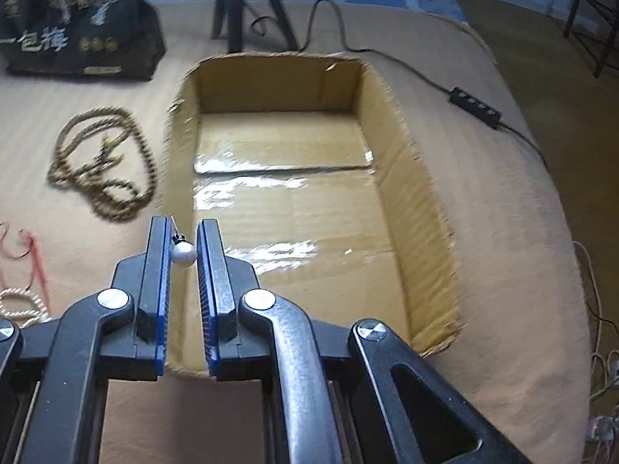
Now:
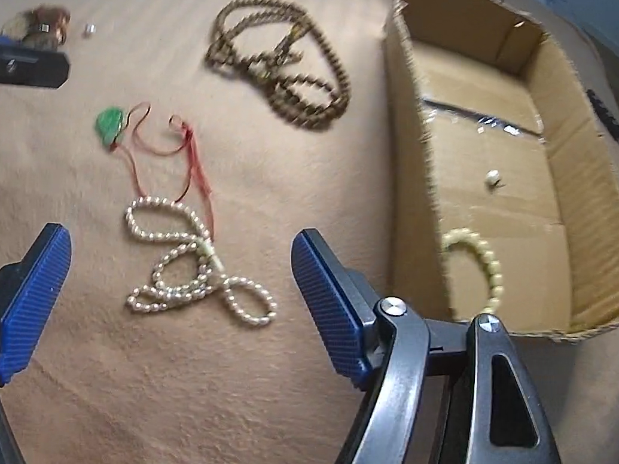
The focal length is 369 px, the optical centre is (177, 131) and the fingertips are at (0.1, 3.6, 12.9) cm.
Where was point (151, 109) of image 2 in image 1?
[10, 225]
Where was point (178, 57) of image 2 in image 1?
[31, 177]
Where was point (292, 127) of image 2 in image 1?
[106, 222]
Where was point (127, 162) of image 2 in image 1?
out of view
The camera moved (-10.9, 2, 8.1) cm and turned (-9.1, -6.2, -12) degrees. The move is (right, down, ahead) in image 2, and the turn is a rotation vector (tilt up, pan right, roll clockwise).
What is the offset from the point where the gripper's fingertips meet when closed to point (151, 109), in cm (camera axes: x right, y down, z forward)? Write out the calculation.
Match in image 1: (10, 225)
Lens distortion: too large to triangulate
Depth ≈ 24.6 cm
Right of the camera = (x - centre x) × depth / focal length = (151 - 177) × 24.6 / 369 = -1.7 cm
Down from the camera = (y - centre y) × depth / focal length = (109 - 131) × 24.6 / 369 = -1.5 cm
From the fingertips = (right, down, depth) - fingertips = (-1.7, -1.5, 24.6) - (0.1, 3.6, 12.9) = (-1.8, -5.1, 11.7) cm
Would the fingertips close on that exact spot? no
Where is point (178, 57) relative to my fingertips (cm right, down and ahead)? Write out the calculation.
Match in image 1: (31, 177)
Lens distortion: too large to triangulate
Depth ≈ 27.7 cm
Right of the camera = (x - centre x) × depth / focal length = (178 - 177) × 27.7 / 369 = 0.1 cm
Down from the camera = (y - centre y) × depth / focal length = (57 - 131) × 27.7 / 369 = -5.6 cm
From the fingertips = (right, down, depth) - fingertips = (0.1, -5.6, 27.7) - (0.1, 3.6, 12.9) = (0.0, -9.2, 14.8) cm
Would the fingertips close on that exact spot? no
